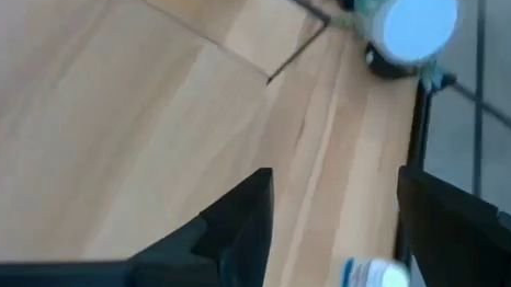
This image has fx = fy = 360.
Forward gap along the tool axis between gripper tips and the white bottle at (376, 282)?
21.6 centimetres.
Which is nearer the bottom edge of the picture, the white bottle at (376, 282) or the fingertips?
The white bottle at (376, 282).
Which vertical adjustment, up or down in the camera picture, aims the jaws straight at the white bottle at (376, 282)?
Down.
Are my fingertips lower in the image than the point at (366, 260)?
No.
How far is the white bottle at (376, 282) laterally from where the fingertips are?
6.9 centimetres right.
